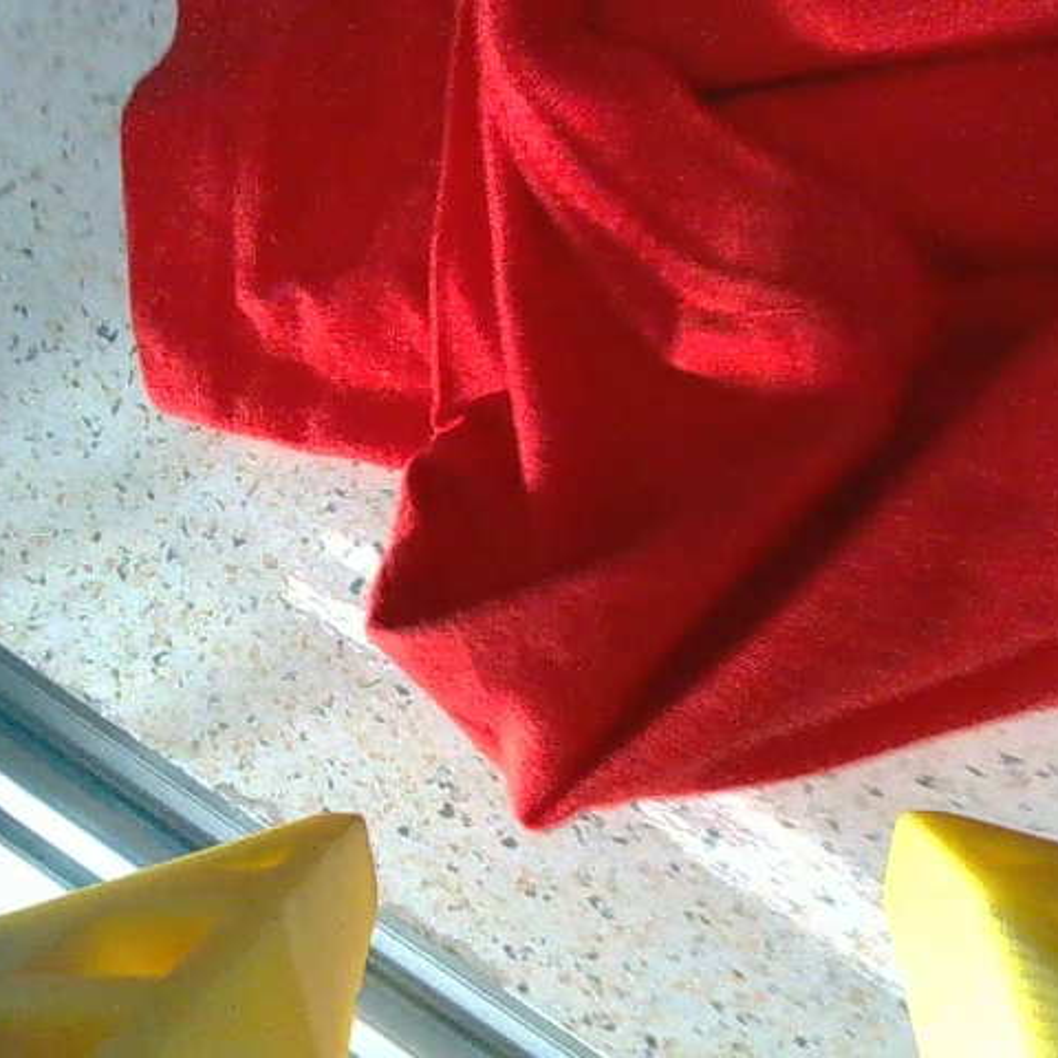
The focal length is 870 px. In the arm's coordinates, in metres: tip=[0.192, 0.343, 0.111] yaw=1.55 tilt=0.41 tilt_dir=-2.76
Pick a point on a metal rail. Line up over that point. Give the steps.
Metal rail: at (40, 737)
Where the gripper would land: (666, 758)
Error right in the image ≈ -0.175 m
Error up in the image ≈ -0.026 m (measured parallel to the ground, though from here the point appears above the landing spot)
Image right, in the arm's axes = (cos(yaw), sin(yaw)) = (cos(1.55), sin(1.55)) = (0.021, 1.000)
Image up, in the arm's axes = (-sin(yaw), cos(yaw)) = (-1.000, 0.021)
Move = error right × image right + error up × image up = -0.175 × (0.021, 1.000) + (-0.026) × (-1.000, 0.021) = (0.022, -0.176) m
Goal = tip + move = (0.192, 0.343) + (0.022, -0.176) = (0.214, 0.167) m
Length of the move = √(0.022² + (-0.176)²) = 0.177 m
Lined up already (within 0.02 m)? 0.177 ≥ 0.02, so no
